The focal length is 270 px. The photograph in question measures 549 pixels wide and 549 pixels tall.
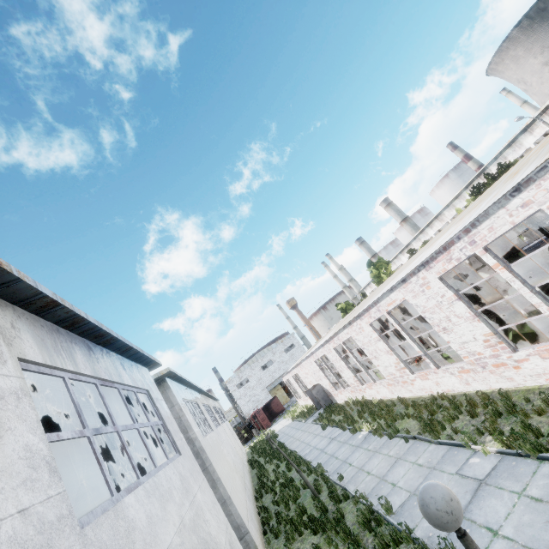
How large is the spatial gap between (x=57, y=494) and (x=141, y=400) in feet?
23.6

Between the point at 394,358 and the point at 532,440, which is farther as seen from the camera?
the point at 394,358

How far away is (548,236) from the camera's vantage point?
54.4 feet

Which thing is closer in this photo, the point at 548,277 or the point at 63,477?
the point at 63,477

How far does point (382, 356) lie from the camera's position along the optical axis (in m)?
15.2

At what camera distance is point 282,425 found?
37438 millimetres

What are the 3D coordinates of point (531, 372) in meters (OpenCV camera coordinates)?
(7.96, 3.04, 8.51)

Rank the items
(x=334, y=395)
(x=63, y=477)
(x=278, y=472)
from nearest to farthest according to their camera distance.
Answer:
(x=63, y=477) → (x=278, y=472) → (x=334, y=395)

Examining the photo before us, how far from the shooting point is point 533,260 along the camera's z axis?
16188 millimetres

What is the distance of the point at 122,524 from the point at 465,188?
48.9 metres

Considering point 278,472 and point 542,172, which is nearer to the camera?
point 542,172

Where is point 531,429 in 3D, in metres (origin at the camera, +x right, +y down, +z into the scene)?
(6.61, 3.98, 7.06)

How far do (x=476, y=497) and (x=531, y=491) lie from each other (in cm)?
124

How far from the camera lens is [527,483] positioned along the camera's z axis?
597 cm

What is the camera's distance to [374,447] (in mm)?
12531

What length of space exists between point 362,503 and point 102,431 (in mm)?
8394

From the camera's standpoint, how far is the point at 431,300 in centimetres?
1030

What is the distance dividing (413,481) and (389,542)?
215 cm

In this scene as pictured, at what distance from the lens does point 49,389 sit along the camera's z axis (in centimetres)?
703

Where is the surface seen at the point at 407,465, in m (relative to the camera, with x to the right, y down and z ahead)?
(4.64, 6.64, 9.55)

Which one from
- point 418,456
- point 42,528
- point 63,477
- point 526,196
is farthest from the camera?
point 418,456

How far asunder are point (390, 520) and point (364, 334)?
890 cm

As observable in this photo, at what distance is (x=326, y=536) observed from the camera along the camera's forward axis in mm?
9195
